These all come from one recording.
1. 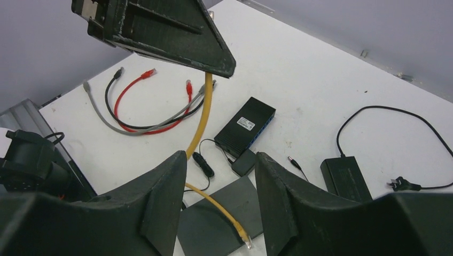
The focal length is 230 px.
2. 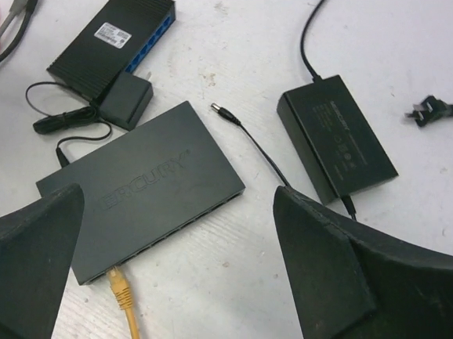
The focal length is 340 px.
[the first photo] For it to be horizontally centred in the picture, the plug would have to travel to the left.
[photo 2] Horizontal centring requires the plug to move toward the left.
